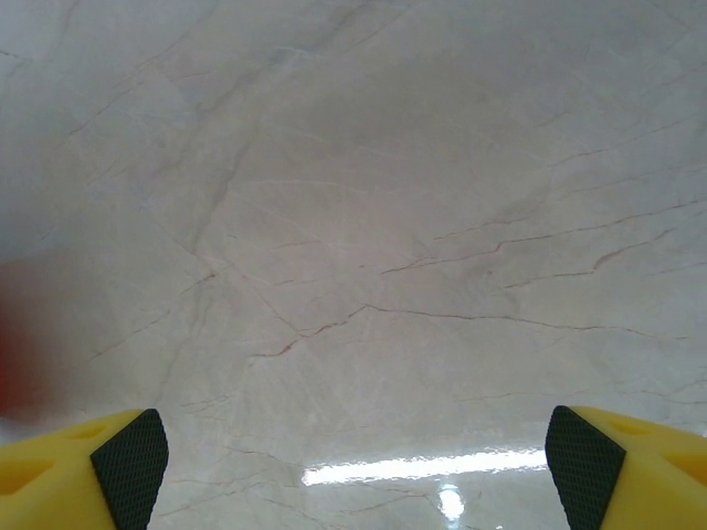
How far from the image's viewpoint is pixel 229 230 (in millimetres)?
215

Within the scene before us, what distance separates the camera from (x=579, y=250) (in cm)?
16.0

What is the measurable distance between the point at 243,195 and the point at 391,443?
5.27 inches

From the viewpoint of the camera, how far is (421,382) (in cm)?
18.5

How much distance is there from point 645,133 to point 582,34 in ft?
0.138

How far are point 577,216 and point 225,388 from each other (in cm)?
17.9

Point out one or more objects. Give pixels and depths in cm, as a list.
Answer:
- table (420,469): 18.8 cm

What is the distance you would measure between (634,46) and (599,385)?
0.122 meters

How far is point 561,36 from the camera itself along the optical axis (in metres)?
0.157

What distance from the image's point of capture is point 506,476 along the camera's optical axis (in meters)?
0.175

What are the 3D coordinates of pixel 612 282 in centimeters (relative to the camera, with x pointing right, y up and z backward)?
(9.6, -0.6, -15.7)

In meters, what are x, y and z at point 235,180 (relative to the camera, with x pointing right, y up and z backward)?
(-0.055, 0.042, -0.211)

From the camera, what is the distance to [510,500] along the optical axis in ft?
0.576

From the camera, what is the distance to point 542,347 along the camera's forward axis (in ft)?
0.548

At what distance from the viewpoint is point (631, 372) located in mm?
157

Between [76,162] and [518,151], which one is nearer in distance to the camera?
[518,151]

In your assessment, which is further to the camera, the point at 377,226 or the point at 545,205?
the point at 377,226

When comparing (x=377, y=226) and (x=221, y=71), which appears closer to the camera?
(x=377, y=226)
